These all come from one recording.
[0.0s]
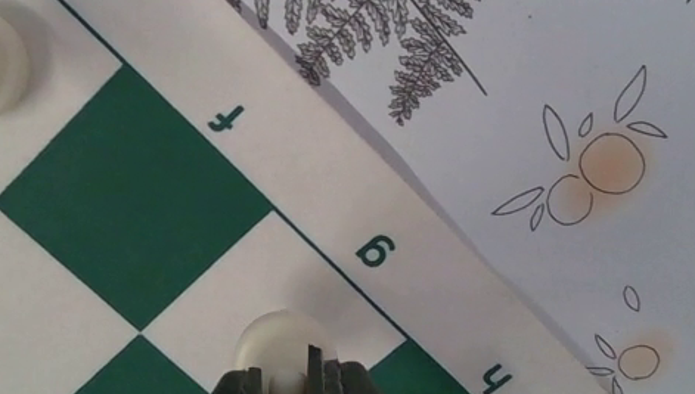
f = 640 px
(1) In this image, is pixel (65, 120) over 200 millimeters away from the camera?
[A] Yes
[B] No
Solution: B
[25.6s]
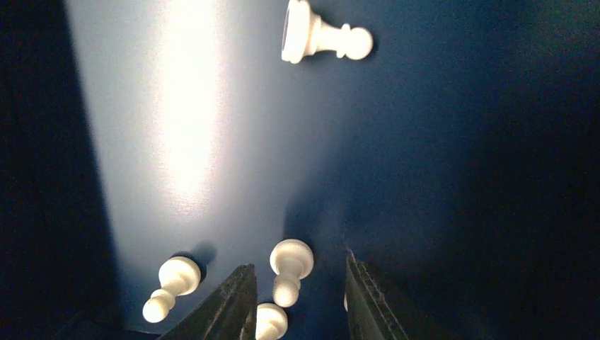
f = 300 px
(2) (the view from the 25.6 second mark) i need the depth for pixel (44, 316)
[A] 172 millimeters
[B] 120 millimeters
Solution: B
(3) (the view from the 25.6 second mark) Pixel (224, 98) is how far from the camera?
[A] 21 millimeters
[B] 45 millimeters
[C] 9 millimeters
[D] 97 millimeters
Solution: D
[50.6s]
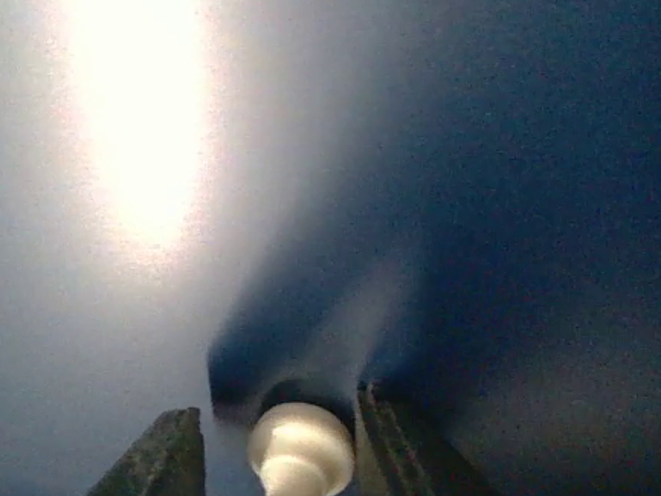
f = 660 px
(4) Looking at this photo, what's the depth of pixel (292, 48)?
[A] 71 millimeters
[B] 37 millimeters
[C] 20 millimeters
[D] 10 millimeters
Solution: A
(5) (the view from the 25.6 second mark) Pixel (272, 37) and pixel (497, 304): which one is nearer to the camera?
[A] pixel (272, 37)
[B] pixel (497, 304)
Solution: A
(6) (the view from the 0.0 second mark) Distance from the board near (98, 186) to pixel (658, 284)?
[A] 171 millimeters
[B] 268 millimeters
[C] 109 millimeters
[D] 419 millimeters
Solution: C
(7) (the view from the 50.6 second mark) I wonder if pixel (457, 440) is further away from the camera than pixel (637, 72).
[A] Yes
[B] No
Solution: A
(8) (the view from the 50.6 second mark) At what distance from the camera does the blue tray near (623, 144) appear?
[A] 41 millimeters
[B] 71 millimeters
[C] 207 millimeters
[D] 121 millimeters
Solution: B
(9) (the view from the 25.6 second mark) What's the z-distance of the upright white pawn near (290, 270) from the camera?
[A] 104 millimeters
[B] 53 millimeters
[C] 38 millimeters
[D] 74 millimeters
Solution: A
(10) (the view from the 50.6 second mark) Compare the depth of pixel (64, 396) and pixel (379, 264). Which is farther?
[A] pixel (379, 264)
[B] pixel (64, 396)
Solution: B
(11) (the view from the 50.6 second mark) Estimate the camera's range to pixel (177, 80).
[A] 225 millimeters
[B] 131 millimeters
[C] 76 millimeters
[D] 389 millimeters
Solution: C
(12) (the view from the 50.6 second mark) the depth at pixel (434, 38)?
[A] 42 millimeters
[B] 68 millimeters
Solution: B
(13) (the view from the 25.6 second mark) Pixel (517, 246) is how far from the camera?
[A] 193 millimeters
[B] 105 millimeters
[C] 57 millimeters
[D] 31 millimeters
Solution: B
